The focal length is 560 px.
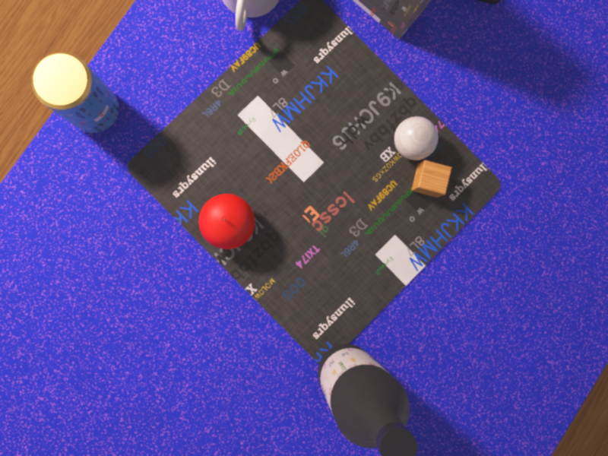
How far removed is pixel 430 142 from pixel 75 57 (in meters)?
0.435

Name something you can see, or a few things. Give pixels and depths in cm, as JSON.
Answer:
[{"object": "bottle", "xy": [366, 401], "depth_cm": 51.7}, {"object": "ball", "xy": [416, 138], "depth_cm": 70.9}, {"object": "block", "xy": [431, 178], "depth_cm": 72.6}, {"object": "can", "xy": [74, 92], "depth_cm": 62.1}]

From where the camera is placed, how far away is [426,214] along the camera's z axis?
0.761 meters

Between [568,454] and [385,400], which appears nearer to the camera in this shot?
[385,400]

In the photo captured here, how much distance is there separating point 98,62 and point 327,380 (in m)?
0.510

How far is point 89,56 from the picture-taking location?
153.7cm

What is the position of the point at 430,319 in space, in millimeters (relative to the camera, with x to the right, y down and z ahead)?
(171, 124, 754)

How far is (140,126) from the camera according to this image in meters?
0.745

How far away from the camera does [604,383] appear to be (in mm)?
1574

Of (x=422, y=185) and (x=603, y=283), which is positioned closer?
(x=422, y=185)

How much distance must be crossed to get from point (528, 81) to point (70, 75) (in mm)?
600

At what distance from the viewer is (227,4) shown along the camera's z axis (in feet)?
2.463

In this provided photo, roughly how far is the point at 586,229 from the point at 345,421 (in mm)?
465

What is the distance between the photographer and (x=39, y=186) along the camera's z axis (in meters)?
0.732

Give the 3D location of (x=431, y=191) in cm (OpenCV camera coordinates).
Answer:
(16.8, -4.8, 73.4)

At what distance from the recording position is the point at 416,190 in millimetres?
750

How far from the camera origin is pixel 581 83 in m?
0.788

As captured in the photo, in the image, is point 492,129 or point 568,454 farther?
point 568,454
